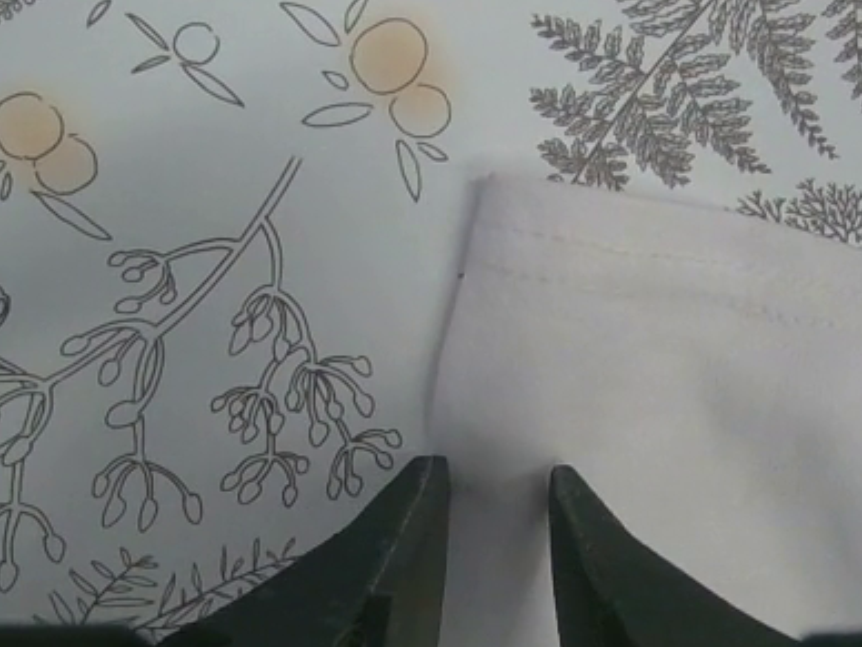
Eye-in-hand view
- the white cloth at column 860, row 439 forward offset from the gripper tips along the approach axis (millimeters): 10
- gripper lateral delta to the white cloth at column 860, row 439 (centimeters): 6.7 to the right
